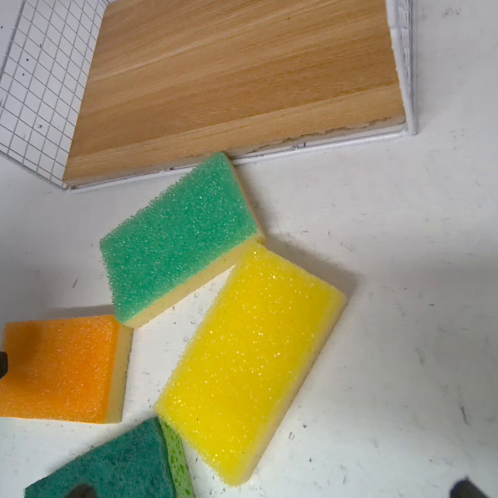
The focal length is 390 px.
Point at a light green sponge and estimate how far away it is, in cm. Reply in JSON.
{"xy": [191, 234], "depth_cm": 26.6}
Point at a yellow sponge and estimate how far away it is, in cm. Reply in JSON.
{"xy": [265, 328], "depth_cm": 22.3}
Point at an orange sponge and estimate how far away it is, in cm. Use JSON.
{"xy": [64, 379], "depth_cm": 27.8}
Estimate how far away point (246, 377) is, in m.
0.220
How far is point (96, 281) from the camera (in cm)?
31.7
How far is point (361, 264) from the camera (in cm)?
23.1
